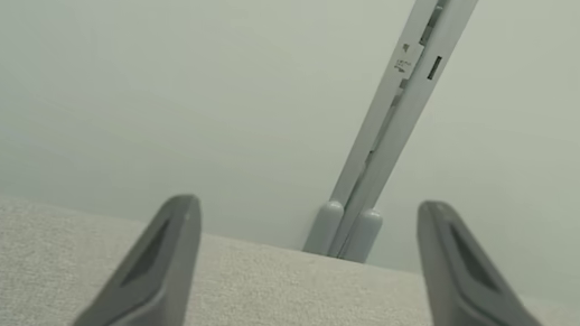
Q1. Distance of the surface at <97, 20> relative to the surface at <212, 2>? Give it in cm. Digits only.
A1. 14.0

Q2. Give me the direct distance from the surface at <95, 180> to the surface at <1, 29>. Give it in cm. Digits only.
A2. 23.0

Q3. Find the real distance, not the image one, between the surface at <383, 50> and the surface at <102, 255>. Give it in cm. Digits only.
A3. 49.4

